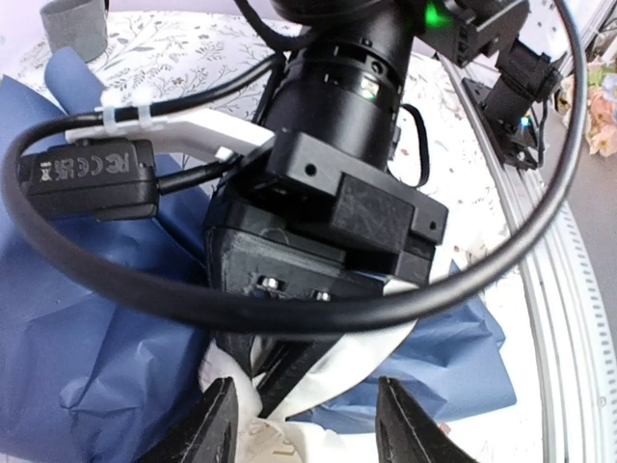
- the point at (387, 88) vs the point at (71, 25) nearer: The point at (387, 88)
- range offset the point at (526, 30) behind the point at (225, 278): 173 millimeters
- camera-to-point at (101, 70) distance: 334 millimeters
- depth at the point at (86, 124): 83 millimeters
